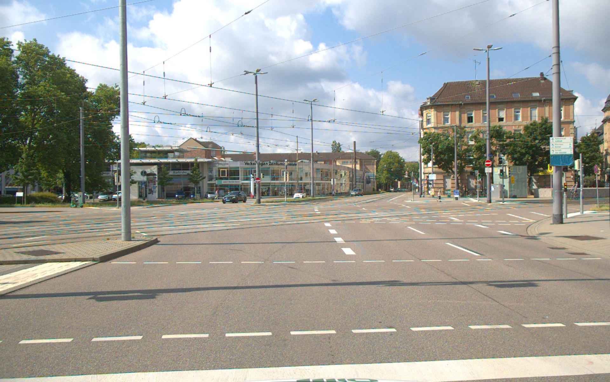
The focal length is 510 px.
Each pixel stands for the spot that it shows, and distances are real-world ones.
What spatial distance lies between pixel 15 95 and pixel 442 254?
6052 centimetres

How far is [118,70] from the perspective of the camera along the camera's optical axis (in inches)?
696

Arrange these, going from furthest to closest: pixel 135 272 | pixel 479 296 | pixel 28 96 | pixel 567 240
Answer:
1. pixel 28 96
2. pixel 567 240
3. pixel 135 272
4. pixel 479 296

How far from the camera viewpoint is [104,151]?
73717 mm

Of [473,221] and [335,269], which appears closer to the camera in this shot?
[335,269]

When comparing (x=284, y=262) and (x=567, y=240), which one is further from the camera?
(x=567, y=240)

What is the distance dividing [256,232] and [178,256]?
678 cm

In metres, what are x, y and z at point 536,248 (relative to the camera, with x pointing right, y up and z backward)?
(6.55, -1.67, -14.86)

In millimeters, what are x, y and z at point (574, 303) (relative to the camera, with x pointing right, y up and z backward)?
(3802, -1588, -7384)

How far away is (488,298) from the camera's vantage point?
7614 mm

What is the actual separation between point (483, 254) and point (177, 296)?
8.56 metres

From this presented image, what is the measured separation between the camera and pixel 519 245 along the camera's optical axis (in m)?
15.4

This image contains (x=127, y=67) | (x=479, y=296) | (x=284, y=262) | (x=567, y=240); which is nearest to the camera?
(x=479, y=296)

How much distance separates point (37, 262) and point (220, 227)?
10.5 m

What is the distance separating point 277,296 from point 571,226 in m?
17.6

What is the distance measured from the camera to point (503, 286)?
28.4 ft

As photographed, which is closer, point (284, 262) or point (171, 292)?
point (171, 292)

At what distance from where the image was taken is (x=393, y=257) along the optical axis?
40.8ft

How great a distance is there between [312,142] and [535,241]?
61930 mm

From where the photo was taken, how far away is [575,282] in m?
9.05

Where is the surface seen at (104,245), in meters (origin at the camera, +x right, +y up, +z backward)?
(-5.43, -1.45, -13.55)

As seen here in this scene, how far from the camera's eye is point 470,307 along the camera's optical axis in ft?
23.3

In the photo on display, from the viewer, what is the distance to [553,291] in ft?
27.1
